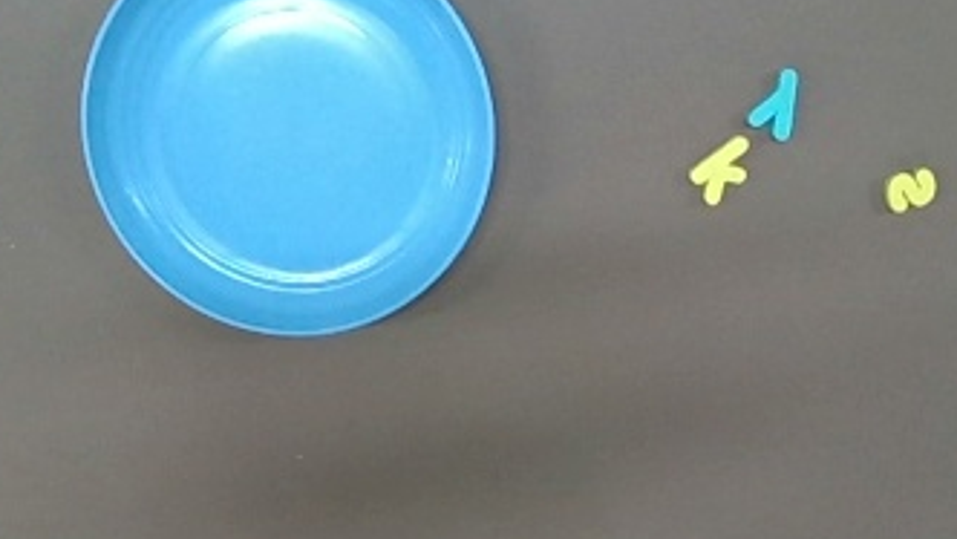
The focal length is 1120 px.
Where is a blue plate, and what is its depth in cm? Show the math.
Position in the image: (286, 119)
Edges: (85, 125), (494, 125)
Apparent size = 494 - 85 = 409 px
True size ≈ 19.7 cm
Distance = focal length × true size / apparent size = 1120 × 19.7 / 409 = 53.9 cm
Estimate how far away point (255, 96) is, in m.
0.548
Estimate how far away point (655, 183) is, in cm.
57.2
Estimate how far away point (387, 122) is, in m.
0.553
